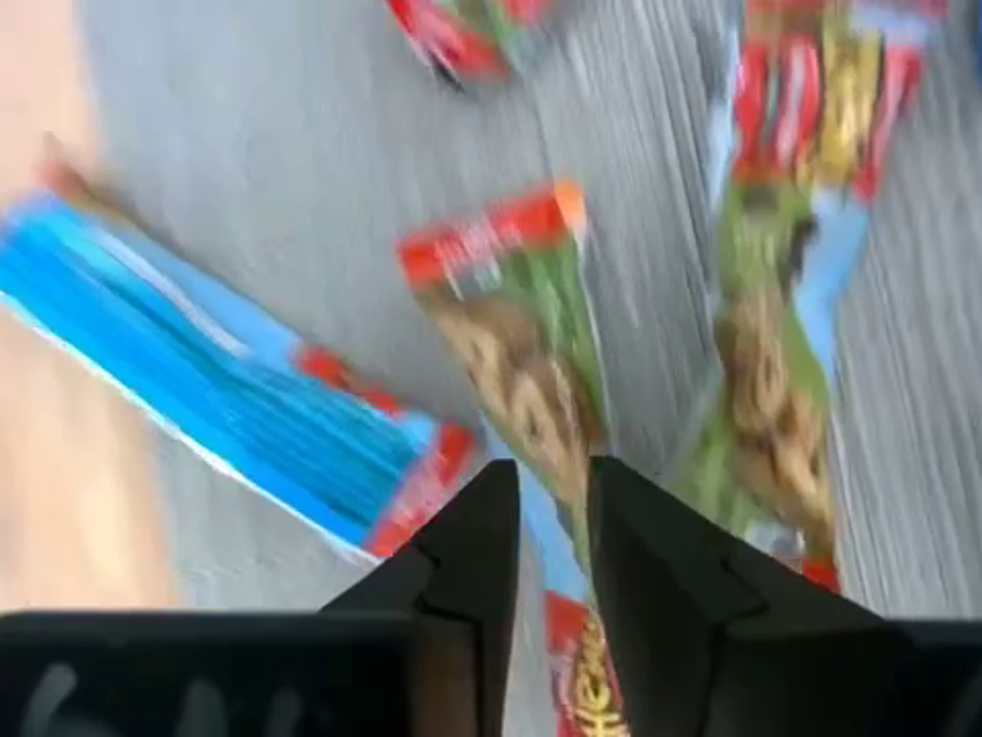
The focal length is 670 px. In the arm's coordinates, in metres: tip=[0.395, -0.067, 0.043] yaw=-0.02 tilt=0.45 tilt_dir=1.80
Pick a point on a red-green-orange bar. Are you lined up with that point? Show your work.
Red-green-orange bar: pixel (522, 351)
Spot straight below the gripper: (563, 476)
Error right in the image ≈ -0.009 m
Error up in the image ≈ 0.027 m
Image right, in the arm's axes = (cos(yaw), sin(yaw)) = (cos(-0.02), sin(-0.02)) = (1.000, -0.020)
Image up, in the arm's axes = (-sin(yaw), cos(yaw)) = (0.020, 1.000)
Move = error right × image right + error up × image up = -0.009 × (1.000, -0.020) + 0.027 × (0.020, 1.000) = (-0.008, 0.027) m
New position = tip + move = (0.395, -0.067) + (-0.008, 0.027) = (0.387, -0.040) m
Length of the move = √((-0.008)² + 0.027²) = 0.028 m
Lined up (within 0.02 m)? 0.028 ≥ 0.02, so no
